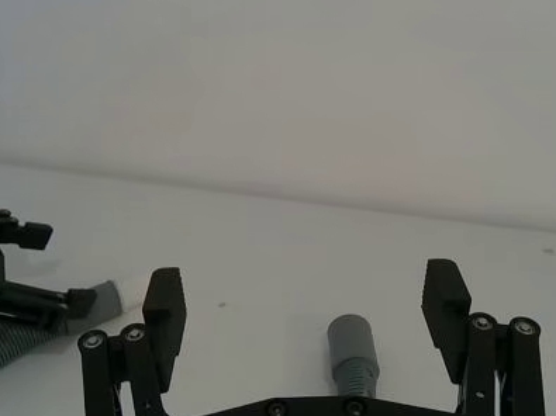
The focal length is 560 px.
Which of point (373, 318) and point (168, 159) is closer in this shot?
point (373, 318)

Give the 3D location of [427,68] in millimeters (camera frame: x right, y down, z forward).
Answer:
(108, -101, 400)

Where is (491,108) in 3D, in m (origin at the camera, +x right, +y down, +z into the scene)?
(0.158, -0.073, 0.408)

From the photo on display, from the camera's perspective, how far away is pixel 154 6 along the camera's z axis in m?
0.415

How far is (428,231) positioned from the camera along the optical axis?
0.455 meters

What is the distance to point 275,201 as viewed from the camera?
485 millimetres

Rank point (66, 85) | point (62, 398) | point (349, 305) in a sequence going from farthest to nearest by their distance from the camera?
point (66, 85) > point (349, 305) > point (62, 398)

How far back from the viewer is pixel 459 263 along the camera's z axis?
1.381 ft

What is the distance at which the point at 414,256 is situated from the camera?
0.426 m

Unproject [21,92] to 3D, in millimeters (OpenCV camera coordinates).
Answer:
(-222, -101, 482)

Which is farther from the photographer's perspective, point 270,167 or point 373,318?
point 270,167

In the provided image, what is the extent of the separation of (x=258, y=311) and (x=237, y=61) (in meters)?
0.191

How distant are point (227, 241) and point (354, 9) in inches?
7.67

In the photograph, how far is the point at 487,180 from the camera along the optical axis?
0.442m

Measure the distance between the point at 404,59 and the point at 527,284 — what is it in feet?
0.617

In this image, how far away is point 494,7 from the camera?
1.208 ft

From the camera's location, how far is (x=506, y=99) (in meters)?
0.402

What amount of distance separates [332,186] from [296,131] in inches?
2.32

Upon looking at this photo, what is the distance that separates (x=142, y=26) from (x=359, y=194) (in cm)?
22.0

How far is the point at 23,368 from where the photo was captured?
323 mm

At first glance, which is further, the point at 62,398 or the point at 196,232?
the point at 196,232

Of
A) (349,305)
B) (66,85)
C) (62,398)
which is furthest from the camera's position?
(66,85)

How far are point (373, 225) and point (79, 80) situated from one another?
0.273m
